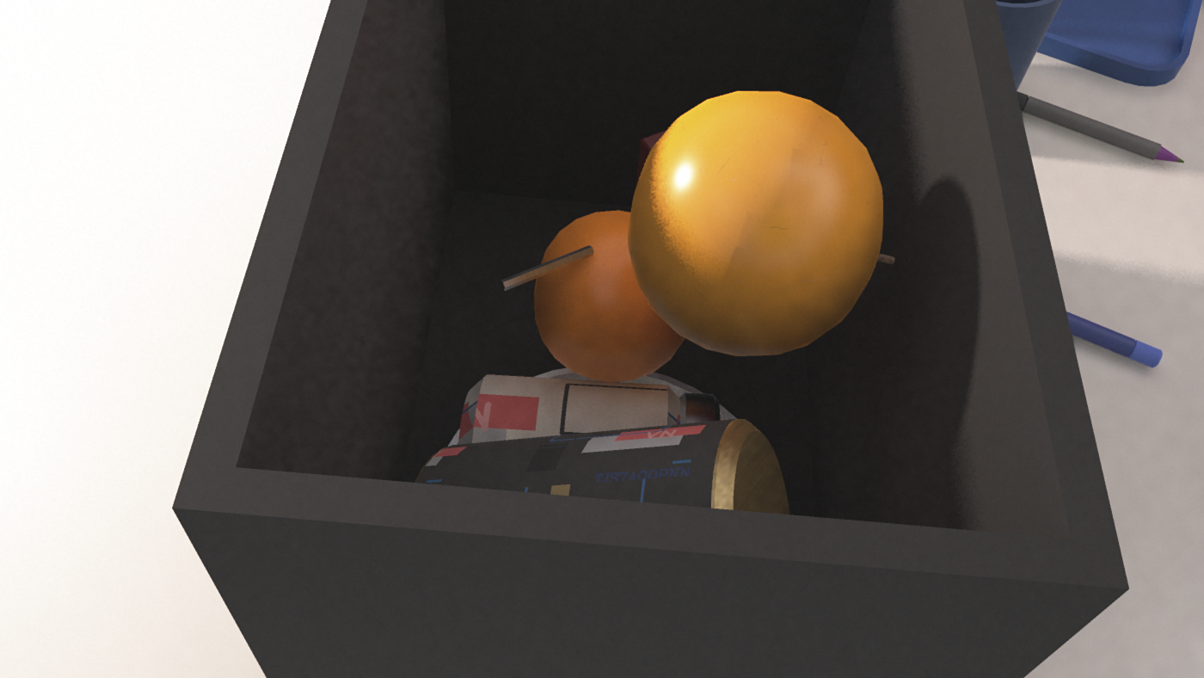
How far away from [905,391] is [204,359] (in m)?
0.316

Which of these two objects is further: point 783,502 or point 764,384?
point 764,384

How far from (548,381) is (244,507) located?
207mm

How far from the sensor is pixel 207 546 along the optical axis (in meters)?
0.243

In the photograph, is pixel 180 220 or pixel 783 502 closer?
pixel 783 502

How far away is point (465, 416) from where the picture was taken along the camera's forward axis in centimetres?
41.5

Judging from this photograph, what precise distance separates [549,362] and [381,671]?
0.745 feet

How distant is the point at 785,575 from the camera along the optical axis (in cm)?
23.7

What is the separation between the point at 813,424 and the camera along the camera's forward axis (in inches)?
19.56

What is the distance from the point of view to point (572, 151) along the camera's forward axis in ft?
1.782

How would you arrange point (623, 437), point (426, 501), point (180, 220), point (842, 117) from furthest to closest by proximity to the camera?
point (180, 220) → point (842, 117) → point (623, 437) → point (426, 501)

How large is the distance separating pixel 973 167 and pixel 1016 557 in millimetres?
129

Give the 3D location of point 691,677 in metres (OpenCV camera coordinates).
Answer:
(0.024, 0.090, 0.295)

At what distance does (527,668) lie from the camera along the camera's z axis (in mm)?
297

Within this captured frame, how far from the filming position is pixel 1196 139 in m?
0.638

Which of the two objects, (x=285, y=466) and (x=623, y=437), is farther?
(x=623, y=437)

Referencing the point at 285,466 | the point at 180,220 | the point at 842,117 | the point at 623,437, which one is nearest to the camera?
the point at 285,466

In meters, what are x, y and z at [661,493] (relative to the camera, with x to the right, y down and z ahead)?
(0.017, 0.044, 0.314)

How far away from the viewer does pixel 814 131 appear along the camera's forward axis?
315 millimetres

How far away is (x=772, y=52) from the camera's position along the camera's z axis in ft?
1.595

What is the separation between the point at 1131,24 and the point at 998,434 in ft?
1.693

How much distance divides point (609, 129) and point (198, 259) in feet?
0.687

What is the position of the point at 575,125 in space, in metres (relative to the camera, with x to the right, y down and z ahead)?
(-0.013, -0.102, 0.529)
